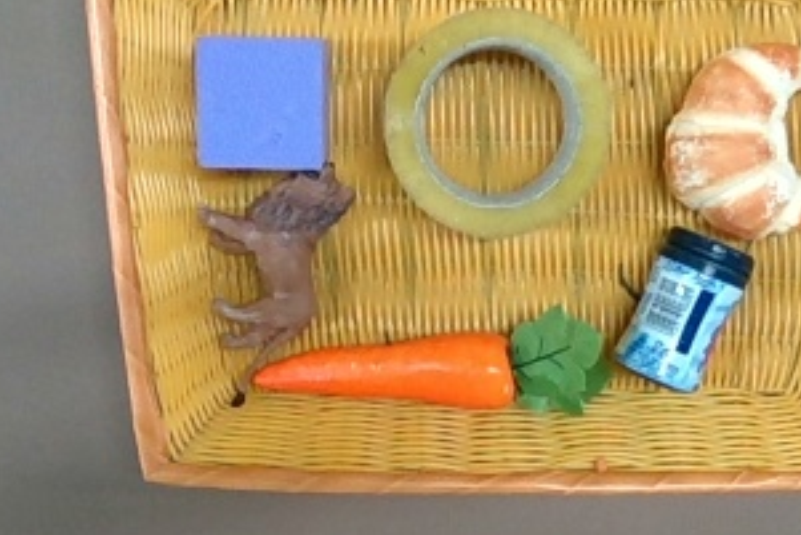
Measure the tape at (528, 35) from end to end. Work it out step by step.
Real size ≈ 10.9 cm
Edge pixels: (417, 204), (577, 44)
Size in the image = √((577 − 417)² + (204 − 44)²) = 226 px
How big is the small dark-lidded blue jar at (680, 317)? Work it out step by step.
Real size ≈ 7.8 cm
Edge pixels: (652, 380), (716, 239)
Size in the image = √((716 − 652)² + (380 − 239)²) = 155 px
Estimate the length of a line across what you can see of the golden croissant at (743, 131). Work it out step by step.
Real size ≈ 9.5 cm
Edge pixels: (732, 48), (757, 238)
Size in the image = √((757 − 732)² + (238 − 48)²) = 192 px
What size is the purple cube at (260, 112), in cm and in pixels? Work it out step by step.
Real size ≈ 6.0 cm
Edge pixels: (260, 38), (260, 169)
Size in the image = 169 − 38 = 131 px
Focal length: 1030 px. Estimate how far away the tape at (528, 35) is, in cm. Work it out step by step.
Distance from the camera = focal length × real size / size in the image = 1030 × 10.9 / 226 = 49.7 cm
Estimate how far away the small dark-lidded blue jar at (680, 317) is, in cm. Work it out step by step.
Distance from the camera = focal length × real size / size in the image = 1030 × 7.8 / 155 = 51.8 cm
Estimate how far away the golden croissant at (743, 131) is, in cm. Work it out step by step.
Distance from the camera = focal length × real size / size in the image = 1030 × 9.5 / 192 = 51.0 cm
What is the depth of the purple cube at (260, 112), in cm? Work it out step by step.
Distance from the camera = focal length × real size / size in the image = 1030 × 6.0 / 131 = 47.2 cm
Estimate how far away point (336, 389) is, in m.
0.56
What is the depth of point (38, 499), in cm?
59.5
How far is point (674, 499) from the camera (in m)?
0.59
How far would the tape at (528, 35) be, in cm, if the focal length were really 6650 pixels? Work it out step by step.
Distance from the camera = focal length × real size / size in the image = 6650 × 10.9 / 226 = 320.7 cm
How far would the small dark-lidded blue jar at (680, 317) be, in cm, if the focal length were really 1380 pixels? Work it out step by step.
Distance from the camera = focal length × real size / size in the image = 1380 × 7.8 / 155 = 69.4 cm
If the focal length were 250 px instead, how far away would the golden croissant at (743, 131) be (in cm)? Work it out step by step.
Distance from the camera = focal length × real size / size in the image = 250 × 9.5 / 192 = 12.4 cm
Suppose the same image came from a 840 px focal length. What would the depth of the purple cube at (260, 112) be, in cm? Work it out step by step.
Distance from the camera = focal length × real size / size in the image = 840 × 6.0 / 131 = 38.5 cm
